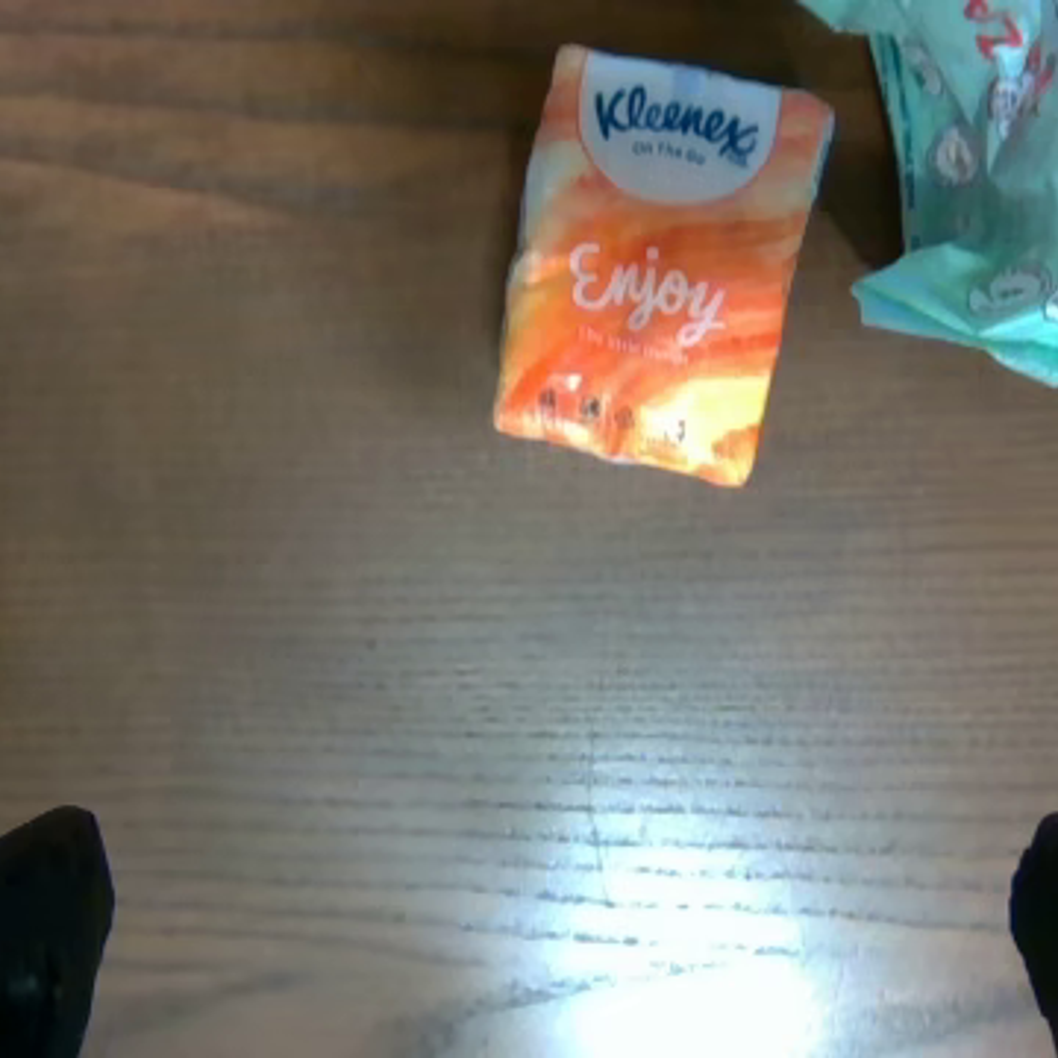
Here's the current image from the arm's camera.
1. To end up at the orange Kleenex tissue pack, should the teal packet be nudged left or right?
left
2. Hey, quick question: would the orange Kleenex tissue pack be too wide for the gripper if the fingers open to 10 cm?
Nope
